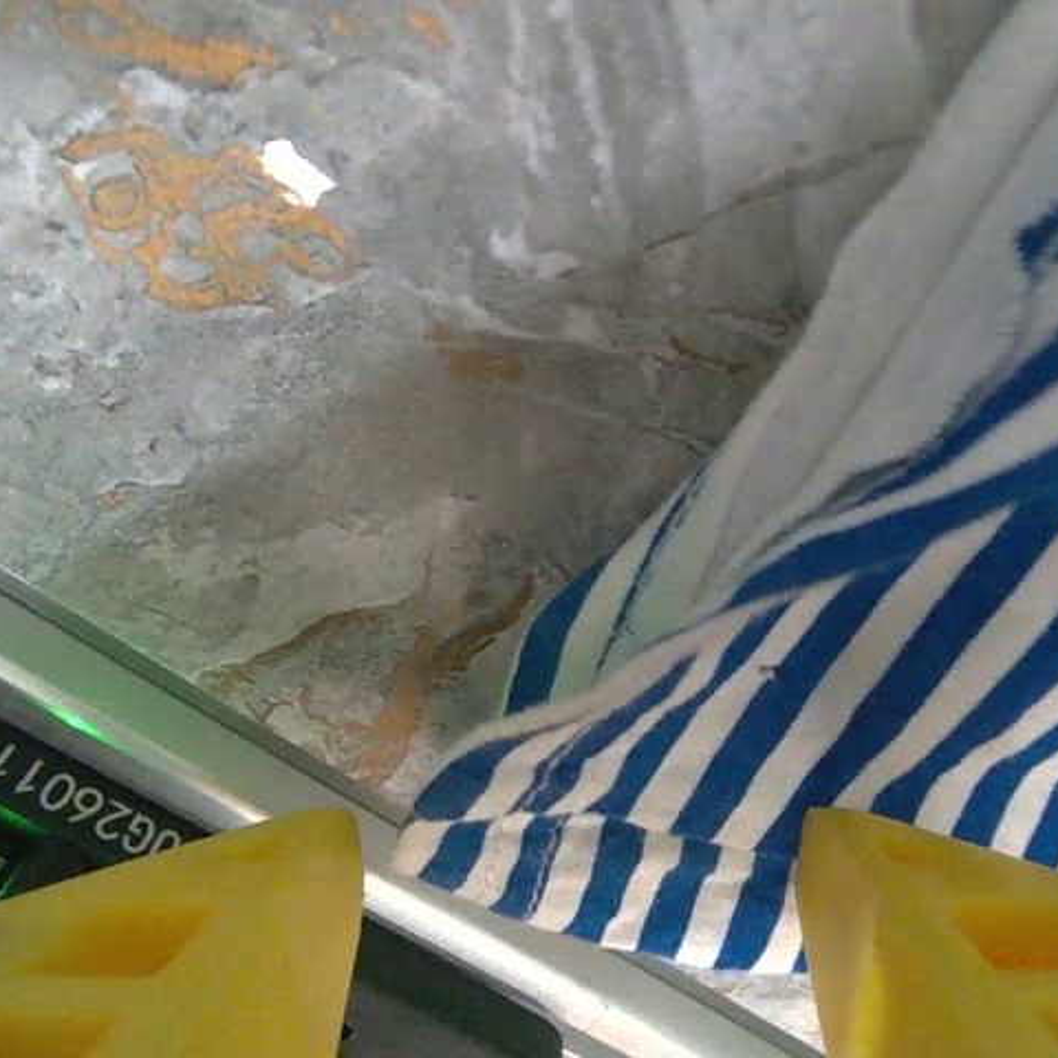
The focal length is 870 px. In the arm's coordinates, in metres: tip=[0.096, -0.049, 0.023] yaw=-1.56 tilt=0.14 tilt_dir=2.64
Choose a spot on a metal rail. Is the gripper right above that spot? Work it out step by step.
Metal rail: at (95, 684)
Going straight down, the gripper lands at: (581, 814)
Offset right in the image ≈ -0.064 m
Offset up in the image ≈ 0.004 m
Image right, in the arm's axes = (cos(yaw), sin(yaw)) = (cos(-1.56), sin(-1.56)) = (0.011, -1.000)
Image up, in the arm's axes = (-sin(yaw), cos(yaw)) = (1.000, 0.011)
Move = offset right · image right + offset up · image up = -0.064 · (0.011, -1.000) + 0.004 · (1.000, 0.011) = (0.003, 0.064) m
New position = tip + move = (0.096, -0.049) + (0.003, 0.064) = (0.099, 0.015) m
Distance to move = √(0.003² + 0.064²) = 0.064 m
Lined up (within 0.02 m)? 0.064 ≥ 0.02, so no
